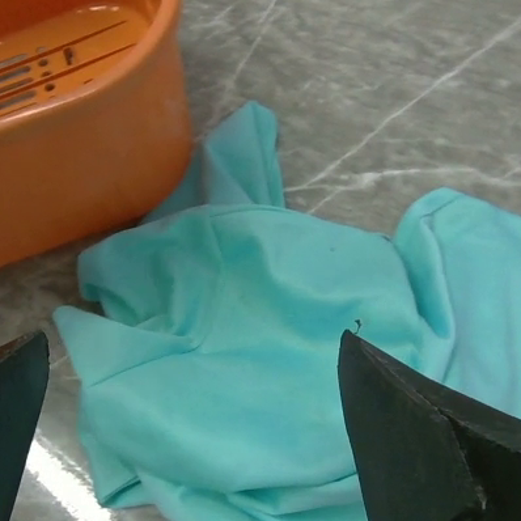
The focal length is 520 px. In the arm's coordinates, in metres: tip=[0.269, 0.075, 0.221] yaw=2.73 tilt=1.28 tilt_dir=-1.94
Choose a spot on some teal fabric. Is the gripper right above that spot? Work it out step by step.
Teal fabric: at (212, 422)
Spot straight below the gripper: (241, 423)
Error right in the picture ≈ -0.017 m
Error up in the picture ≈ 0.000 m
Picture right, in the arm's axes = (cos(yaw), sin(yaw)) = (cos(2.73), sin(2.73)) = (-0.916, 0.400)
Picture up, in the arm's axes = (-sin(yaw), cos(yaw)) = (-0.400, -0.916)
Move = error right × picture right + error up × picture up = -0.017 × (-0.916, 0.400) + 0.000 × (-0.400, -0.916) = (0.016, -0.007) m
Goal = tip + move = (0.269, 0.075) + (0.016, -0.007) = (0.285, 0.068) m
Length of the move = √(0.016² + (-0.007)²) = 0.017 m
Lined up (within 0.02 m)? 0.017 < 0.02, so yes
